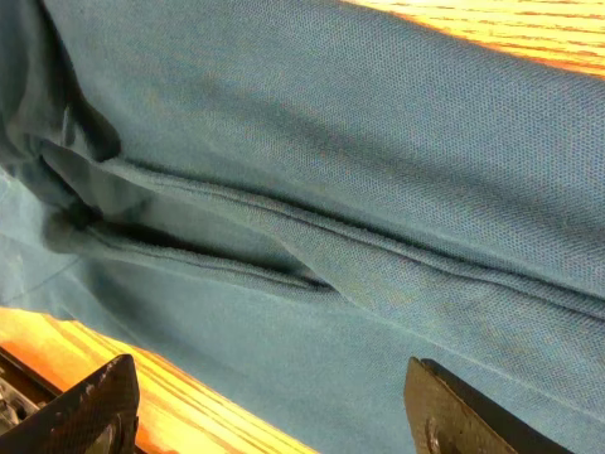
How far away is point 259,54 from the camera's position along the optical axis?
16.6cm

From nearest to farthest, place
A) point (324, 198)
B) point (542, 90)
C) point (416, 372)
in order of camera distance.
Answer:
point (416, 372) < point (542, 90) < point (324, 198)

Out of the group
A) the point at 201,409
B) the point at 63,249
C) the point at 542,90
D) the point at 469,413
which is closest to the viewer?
the point at 469,413

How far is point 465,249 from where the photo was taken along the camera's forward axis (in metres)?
0.15

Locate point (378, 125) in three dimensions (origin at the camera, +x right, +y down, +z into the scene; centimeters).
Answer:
(2.8, -3.8, 15.3)

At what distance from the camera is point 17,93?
0.706 feet

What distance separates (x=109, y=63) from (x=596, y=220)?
0.21 m

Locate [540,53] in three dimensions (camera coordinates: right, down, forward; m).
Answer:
(0.073, -0.054, 0.129)

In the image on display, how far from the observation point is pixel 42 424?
6.0 cm

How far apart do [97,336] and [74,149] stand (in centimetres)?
18.0

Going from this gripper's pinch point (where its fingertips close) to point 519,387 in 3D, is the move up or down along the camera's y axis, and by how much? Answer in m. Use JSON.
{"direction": "down", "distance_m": 0.030}

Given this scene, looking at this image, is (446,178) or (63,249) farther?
(63,249)

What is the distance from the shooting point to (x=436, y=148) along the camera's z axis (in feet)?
0.48

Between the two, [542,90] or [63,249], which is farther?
[63,249]

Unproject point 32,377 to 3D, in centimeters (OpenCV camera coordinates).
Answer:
(-30.5, 17.0, 44.3)

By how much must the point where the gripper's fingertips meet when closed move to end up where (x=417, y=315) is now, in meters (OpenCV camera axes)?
(0.049, -0.001, 0.064)

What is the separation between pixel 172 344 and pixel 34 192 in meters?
0.14

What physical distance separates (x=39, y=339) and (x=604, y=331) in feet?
1.53

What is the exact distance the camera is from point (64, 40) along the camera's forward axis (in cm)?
20.9

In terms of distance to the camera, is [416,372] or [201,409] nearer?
[416,372]

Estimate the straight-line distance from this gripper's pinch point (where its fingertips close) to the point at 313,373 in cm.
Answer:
13.0

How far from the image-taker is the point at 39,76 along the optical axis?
0.21 metres

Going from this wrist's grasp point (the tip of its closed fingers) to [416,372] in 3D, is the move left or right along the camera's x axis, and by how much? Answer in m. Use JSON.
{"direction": "right", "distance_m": 0.030}

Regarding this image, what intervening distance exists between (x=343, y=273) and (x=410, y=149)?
0.178 feet

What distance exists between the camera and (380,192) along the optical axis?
0.511ft

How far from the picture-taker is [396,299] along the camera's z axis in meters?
0.16

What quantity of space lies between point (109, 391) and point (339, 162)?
116 millimetres
